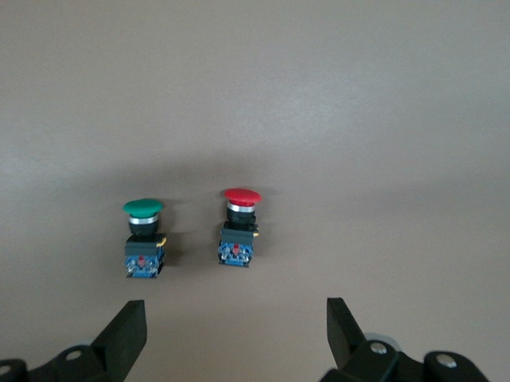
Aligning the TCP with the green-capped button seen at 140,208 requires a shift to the left.
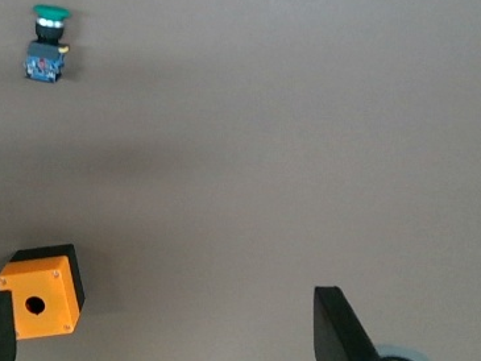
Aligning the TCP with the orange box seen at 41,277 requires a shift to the left.
